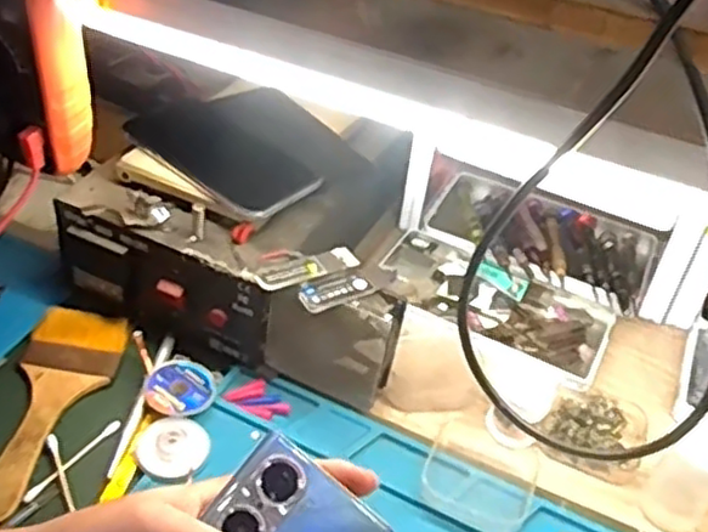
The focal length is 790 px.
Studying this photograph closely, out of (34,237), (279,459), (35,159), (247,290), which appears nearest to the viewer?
(279,459)

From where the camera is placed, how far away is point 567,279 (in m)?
0.620

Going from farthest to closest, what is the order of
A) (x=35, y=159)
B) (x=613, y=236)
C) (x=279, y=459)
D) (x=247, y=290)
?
(x=613, y=236), (x=247, y=290), (x=35, y=159), (x=279, y=459)

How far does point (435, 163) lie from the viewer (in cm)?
63.4

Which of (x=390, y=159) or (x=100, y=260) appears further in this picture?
(x=390, y=159)

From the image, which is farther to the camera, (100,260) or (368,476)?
(100,260)

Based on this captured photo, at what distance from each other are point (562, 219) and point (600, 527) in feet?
0.958

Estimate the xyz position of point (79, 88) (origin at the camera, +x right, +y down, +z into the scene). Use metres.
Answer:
(-0.153, -0.099, 0.432)

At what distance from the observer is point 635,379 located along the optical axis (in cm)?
57.4

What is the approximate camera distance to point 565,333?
601 millimetres

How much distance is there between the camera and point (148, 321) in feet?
1.760

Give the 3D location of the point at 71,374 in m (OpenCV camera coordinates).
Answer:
(-0.184, 0.071, 0.507)

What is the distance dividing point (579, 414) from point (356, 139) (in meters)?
0.254

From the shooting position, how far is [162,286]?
509 millimetres

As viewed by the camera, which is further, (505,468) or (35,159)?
(505,468)

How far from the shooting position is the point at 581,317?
62.0 centimetres

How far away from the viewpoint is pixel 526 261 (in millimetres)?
631

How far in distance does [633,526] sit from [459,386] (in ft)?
0.441

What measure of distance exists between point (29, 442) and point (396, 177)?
335mm

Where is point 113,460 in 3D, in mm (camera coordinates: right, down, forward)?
(-143, 115, 466)

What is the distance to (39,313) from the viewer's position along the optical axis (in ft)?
1.803

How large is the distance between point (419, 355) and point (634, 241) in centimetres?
24.9

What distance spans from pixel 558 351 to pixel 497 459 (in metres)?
0.122
